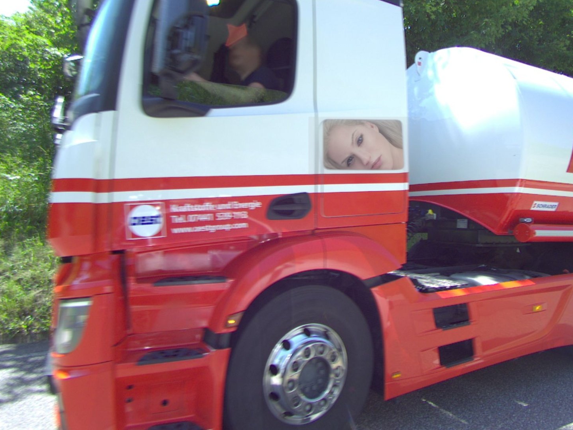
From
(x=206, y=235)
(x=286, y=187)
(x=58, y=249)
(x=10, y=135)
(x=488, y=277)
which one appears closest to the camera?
(x=206, y=235)

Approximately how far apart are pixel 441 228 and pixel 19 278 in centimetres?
538

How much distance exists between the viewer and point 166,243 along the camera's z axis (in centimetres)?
276

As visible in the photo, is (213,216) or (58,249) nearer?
(213,216)

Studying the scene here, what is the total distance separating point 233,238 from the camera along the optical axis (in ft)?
7.56

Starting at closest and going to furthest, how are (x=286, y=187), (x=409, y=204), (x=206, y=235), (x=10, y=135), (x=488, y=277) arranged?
(x=206, y=235), (x=286, y=187), (x=409, y=204), (x=488, y=277), (x=10, y=135)

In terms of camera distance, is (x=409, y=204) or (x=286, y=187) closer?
(x=286, y=187)

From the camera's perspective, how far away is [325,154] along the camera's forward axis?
2.52 m

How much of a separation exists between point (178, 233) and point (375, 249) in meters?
1.30

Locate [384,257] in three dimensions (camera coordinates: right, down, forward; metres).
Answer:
(0.66, 0.27, 2.58)

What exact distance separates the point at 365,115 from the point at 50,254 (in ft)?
17.0

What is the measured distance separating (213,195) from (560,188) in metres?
3.50

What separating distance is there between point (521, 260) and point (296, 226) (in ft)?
10.1

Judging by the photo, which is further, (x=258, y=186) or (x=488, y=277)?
(x=488, y=277)

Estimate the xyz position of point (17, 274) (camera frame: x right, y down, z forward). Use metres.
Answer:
(-3.66, 0.78, 5.39)

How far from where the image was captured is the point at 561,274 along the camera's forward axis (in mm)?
3618

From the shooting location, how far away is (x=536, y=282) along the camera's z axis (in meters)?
3.41

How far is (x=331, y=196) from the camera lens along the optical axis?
8.35 feet

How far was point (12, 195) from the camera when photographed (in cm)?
639

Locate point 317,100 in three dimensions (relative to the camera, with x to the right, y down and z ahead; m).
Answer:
(0.23, -0.81, 2.86)

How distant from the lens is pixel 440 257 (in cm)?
284

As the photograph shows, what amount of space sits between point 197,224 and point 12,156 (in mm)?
6624

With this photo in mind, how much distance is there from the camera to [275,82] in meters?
2.33
